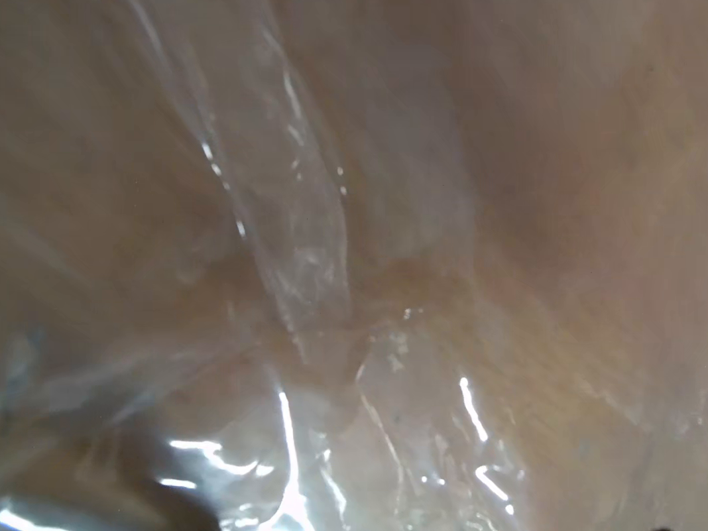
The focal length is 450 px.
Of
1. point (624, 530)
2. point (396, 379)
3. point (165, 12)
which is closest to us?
point (165, 12)

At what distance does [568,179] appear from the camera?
118 millimetres

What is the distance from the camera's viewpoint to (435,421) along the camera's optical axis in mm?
114

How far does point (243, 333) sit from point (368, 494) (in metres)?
0.051

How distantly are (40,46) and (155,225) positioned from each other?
0.028m

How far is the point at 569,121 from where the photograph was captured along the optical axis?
11.4 centimetres

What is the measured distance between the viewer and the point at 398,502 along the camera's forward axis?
113mm

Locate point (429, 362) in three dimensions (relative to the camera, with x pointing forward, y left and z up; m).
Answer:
(0.111, -0.020, -0.023)

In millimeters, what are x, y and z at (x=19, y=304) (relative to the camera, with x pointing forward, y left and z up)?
(79, 52, -6)

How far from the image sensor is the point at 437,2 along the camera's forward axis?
96mm

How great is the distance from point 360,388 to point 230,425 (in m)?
0.029

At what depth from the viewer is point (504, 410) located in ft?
0.405

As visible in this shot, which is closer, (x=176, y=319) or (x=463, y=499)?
(x=176, y=319)

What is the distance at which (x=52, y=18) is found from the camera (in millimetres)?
75

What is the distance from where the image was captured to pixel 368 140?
9.5 cm

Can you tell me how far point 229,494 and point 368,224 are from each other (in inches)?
2.45

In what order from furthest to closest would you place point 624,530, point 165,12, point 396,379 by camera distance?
point 624,530 > point 396,379 > point 165,12

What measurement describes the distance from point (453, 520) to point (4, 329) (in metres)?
0.111

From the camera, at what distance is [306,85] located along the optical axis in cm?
8.9

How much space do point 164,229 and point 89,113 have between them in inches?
0.77

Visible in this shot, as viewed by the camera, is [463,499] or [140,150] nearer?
[140,150]

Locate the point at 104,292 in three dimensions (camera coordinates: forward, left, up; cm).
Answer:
(8.3, 4.2, -0.5)

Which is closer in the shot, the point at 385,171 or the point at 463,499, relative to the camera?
the point at 385,171
